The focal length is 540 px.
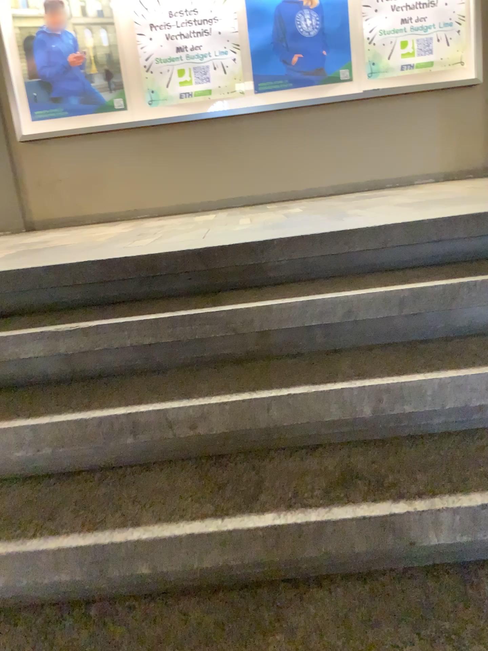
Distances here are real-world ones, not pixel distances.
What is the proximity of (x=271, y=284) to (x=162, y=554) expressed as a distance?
0.96 m

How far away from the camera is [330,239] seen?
6.12ft

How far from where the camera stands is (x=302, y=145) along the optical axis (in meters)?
4.73

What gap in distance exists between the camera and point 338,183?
4.82 m

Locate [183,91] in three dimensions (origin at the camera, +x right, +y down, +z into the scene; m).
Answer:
(-0.51, -1.92, 4.59)

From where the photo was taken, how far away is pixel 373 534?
1.11m

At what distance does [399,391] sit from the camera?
52.5 inches

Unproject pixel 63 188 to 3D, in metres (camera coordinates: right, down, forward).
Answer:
(-1.57, -1.14, 4.74)

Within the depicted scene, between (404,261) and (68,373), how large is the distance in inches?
45.2

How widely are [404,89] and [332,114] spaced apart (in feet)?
1.99

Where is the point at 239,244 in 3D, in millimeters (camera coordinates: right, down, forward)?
(-13, -255, 1860)

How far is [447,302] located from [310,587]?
887mm

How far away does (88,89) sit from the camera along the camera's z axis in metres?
4.55

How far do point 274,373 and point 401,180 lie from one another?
3782mm

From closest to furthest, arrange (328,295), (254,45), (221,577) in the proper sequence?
(221,577)
(328,295)
(254,45)

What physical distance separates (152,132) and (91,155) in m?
0.57

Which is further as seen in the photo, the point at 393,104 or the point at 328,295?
the point at 393,104

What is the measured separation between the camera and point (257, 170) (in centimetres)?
480

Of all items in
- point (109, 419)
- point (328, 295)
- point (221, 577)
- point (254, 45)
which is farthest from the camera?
point (254, 45)

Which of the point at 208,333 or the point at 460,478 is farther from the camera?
the point at 208,333

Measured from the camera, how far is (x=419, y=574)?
114 cm

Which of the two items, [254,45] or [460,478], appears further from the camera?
[254,45]

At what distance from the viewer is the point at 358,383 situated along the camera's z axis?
4.40 feet
